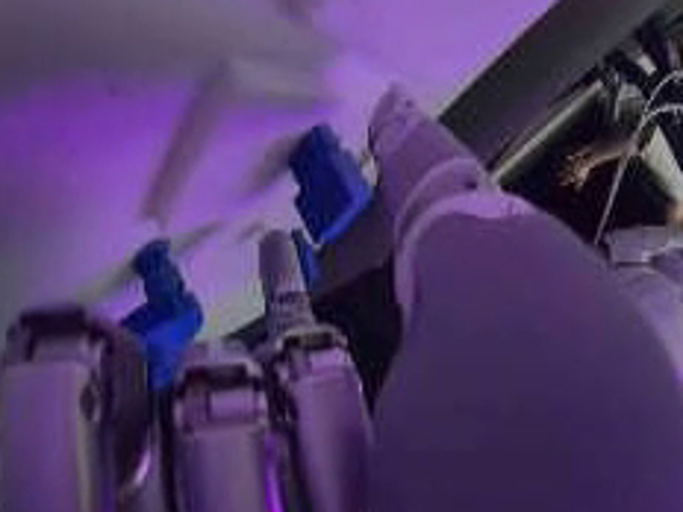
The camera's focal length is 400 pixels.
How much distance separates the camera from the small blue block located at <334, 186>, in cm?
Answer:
Approximately 12.2 centimetres
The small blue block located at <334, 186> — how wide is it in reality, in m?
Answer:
Approximately 0.022 metres
